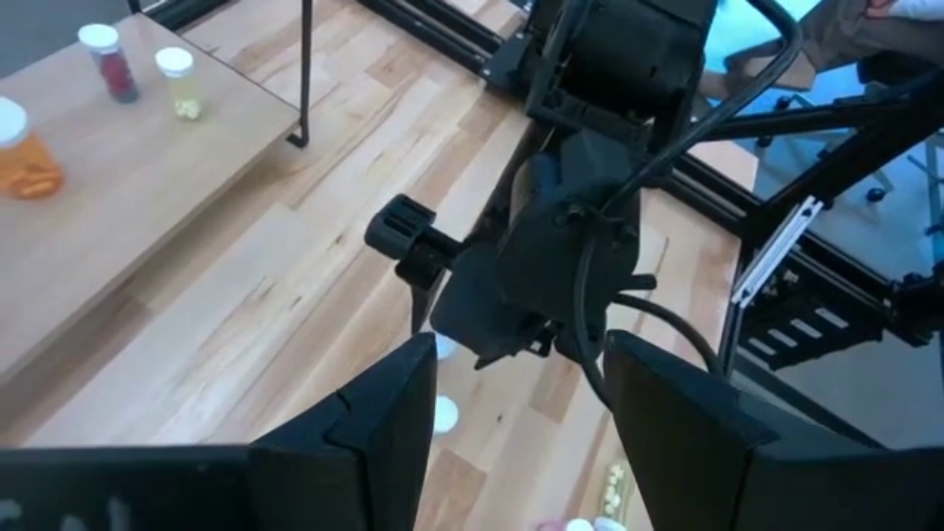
Which direction, right or left, in the image should the yellow bottle at pixel (x=174, y=59) be carried to place it onto the orange bottle at pixel (x=31, y=171)?
1: left
2: right
1
Which way should the wrist shift in the image, right or left, to go from hovering above the orange bottle at pixel (x=31, y=171) to hovering above the yellow bottle at pixel (x=174, y=59)?
1: right
2: left
1
